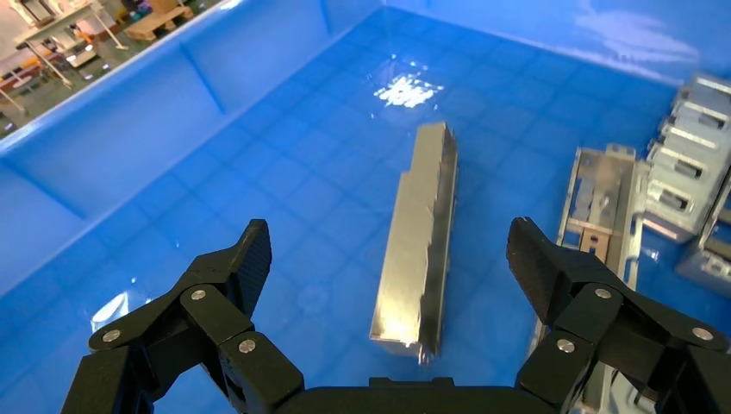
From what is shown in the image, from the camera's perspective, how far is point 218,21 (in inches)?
10.83

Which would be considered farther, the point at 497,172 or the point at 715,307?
the point at 497,172

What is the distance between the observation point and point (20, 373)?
0.729ft

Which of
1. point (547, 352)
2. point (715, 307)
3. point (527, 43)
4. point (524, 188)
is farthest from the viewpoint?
point (527, 43)

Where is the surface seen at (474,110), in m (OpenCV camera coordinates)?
(0.078, -0.073, 0.271)

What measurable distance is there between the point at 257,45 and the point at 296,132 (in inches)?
3.24

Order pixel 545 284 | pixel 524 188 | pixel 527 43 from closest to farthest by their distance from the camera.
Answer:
pixel 545 284 → pixel 524 188 → pixel 527 43

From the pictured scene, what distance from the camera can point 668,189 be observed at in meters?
0.193

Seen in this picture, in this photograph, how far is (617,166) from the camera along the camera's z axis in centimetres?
19.9

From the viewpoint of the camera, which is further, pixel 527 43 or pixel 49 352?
pixel 527 43

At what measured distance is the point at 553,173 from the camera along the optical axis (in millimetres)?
228

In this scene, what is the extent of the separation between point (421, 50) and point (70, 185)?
288mm

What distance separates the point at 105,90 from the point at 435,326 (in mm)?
255

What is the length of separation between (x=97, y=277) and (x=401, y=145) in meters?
0.226

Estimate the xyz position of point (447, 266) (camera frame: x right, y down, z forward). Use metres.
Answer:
(0.044, 0.029, 0.202)

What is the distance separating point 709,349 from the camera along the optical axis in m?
0.086

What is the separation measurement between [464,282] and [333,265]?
0.076 metres

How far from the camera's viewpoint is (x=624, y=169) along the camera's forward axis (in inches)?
7.80

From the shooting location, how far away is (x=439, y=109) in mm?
279

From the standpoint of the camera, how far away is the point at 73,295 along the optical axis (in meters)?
0.247

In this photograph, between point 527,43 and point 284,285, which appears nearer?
point 284,285

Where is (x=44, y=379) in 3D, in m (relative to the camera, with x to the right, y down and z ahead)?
(-0.188, 0.098, 0.218)

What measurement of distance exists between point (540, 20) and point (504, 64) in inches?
1.52
